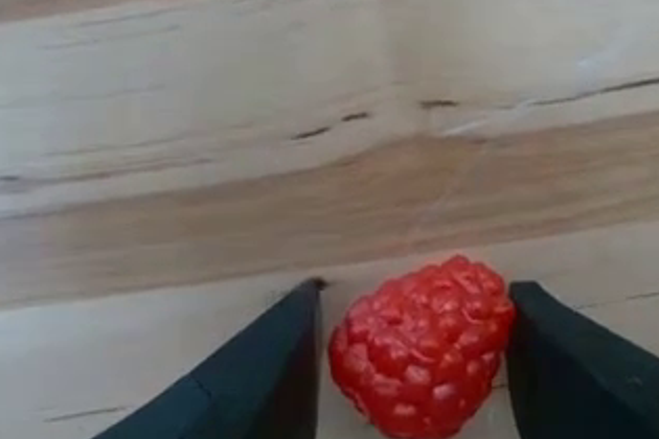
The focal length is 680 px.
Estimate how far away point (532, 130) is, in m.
0.10
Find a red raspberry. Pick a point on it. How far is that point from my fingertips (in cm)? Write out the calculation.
Where the fingertips would meet: pixel (420, 317), depth ≈ 10.9 cm
Red raspberry: pixel (423, 348), depth ≈ 9.4 cm
Ahead = object depth - fingertip depth = 9.4 - 10.9 = -1.5 cm
Right of the fingertips ≈ -0.1 cm
Down from the fingertips ≈ 0.2 cm
Straight-line distance = √(ahead² + right² + down²) = √((-1.5)² + (-0.1)² + 0.2²) = 1.5 cm
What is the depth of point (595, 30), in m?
0.10
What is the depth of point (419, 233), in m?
0.11
